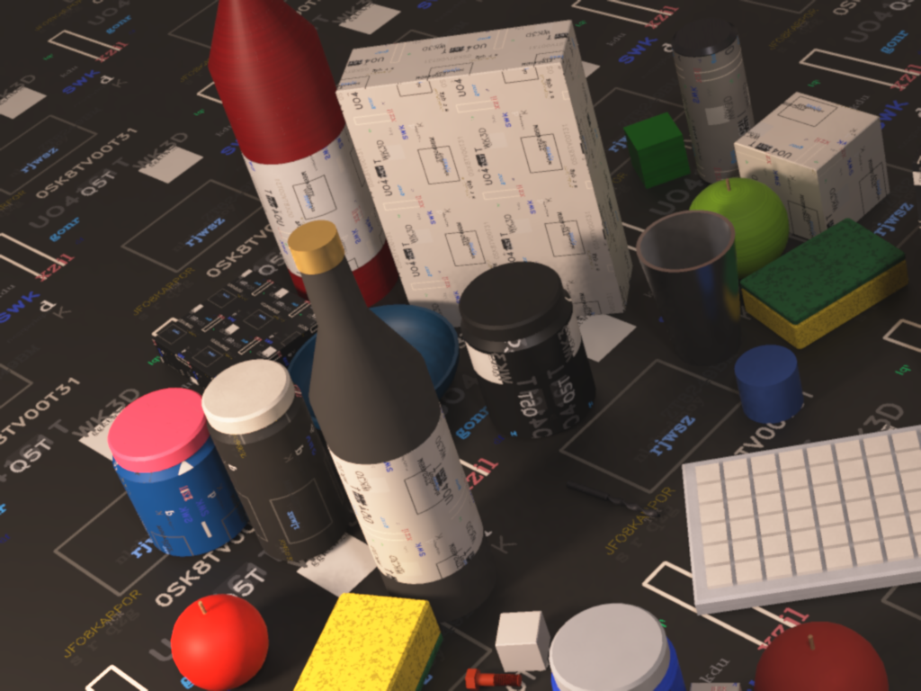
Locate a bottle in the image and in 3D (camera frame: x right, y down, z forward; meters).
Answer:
(390, 441), at (-0.043, 0.059, 1.136)

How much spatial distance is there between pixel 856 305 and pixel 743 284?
84 mm

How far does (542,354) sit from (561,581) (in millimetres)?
164

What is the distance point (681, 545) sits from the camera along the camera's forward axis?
123.6cm

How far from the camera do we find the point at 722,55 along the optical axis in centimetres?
145.0

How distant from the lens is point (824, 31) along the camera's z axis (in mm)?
1673

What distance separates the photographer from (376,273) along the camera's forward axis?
1.52 meters

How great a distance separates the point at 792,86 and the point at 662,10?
0.21 meters

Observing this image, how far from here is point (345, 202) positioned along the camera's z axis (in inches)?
57.93

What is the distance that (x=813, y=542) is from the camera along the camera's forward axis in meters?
1.19

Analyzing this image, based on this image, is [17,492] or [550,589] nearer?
[550,589]

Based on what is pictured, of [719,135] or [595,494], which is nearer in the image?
[595,494]

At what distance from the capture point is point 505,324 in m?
1.29

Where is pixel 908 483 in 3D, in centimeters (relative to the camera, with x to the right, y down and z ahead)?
(29.2, 9.0, 120.3)

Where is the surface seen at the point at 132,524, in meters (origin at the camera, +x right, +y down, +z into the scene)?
(-0.248, 0.135, 1.396)

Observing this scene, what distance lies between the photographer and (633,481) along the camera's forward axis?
1.29 m

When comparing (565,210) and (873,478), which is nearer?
(873,478)

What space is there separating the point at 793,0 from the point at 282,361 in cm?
61.7

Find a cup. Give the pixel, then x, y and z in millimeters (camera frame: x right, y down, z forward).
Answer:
(695,291), at (167, -38, 1312)
